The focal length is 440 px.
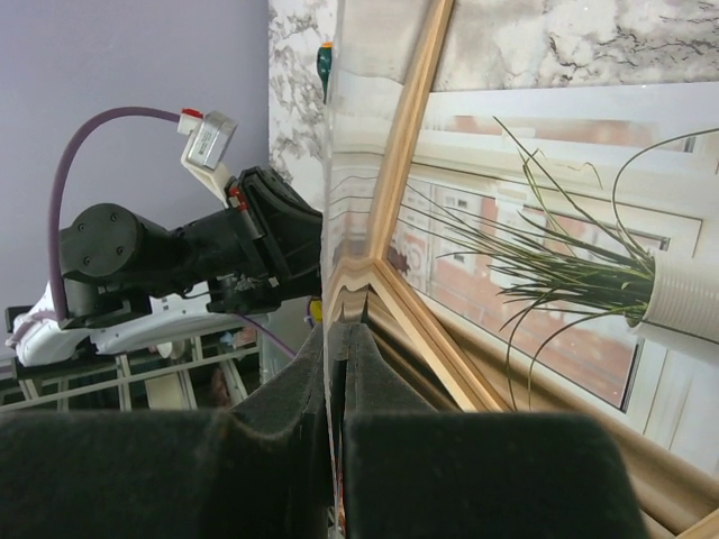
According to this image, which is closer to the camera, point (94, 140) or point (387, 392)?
point (387, 392)

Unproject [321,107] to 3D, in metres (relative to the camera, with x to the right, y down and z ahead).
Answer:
(-0.049, -0.198, 0.530)

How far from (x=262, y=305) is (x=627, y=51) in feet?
1.46

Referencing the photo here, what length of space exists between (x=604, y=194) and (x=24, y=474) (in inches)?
10.06

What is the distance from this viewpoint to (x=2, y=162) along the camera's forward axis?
0.62 meters

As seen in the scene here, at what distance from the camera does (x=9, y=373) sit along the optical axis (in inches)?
28.74

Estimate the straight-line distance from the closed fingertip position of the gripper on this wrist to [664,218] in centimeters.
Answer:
16.5

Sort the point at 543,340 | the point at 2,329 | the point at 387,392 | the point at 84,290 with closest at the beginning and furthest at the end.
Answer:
1. the point at 387,392
2. the point at 543,340
3. the point at 84,290
4. the point at 2,329

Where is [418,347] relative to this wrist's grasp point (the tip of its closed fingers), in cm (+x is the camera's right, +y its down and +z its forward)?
(5.4, 4.5, 22.7)

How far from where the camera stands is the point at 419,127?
14.15 inches

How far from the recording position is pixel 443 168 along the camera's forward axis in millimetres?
342

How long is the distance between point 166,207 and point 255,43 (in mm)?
311

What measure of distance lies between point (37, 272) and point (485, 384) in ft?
2.38

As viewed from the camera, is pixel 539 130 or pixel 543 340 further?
pixel 543 340

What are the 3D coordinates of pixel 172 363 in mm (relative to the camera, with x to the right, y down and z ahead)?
(-1187, 570, 2740)

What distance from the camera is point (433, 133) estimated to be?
0.35 meters

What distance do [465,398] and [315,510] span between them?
0.925ft

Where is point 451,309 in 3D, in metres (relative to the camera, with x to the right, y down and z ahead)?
(0.072, 0.031, 0.361)

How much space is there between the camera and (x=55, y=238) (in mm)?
335

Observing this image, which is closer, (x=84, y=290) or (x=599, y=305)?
(x=599, y=305)

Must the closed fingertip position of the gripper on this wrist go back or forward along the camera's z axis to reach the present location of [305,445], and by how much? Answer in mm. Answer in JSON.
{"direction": "back", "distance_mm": 97}

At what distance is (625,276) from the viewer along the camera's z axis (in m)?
0.23

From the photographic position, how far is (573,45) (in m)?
0.24

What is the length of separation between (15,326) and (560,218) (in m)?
0.61

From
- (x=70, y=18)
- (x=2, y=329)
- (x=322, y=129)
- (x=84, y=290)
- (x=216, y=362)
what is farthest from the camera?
(x=216, y=362)

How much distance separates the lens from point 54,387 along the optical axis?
2.33 metres

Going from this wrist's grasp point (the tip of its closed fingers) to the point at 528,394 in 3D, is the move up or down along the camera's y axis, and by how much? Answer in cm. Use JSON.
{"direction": "down", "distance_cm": 6.4}
